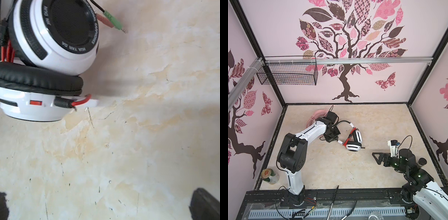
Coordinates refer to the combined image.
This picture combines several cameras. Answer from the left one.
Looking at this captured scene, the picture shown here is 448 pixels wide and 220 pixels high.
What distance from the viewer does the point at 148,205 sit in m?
0.199

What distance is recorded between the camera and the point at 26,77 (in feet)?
0.542

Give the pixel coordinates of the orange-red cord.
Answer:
(7, 50)

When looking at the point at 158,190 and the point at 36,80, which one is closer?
the point at 36,80

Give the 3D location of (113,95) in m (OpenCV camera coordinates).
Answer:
(0.004, -0.020, 0.261)

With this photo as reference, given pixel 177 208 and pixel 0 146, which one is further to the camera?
pixel 0 146

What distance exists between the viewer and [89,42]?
19.3 cm

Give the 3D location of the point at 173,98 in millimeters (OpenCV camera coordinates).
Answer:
(69, -13, 212)

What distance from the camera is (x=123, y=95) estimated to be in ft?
0.824

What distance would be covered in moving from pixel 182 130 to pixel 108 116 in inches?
3.78

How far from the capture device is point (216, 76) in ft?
0.636

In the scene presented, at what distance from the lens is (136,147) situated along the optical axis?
222 millimetres

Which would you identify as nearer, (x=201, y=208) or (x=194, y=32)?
(x=201, y=208)

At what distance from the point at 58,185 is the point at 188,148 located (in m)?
0.180

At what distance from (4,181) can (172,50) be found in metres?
0.351

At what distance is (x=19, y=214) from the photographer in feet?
0.990

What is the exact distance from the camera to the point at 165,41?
0.237 meters

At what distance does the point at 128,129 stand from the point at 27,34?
14.7 cm
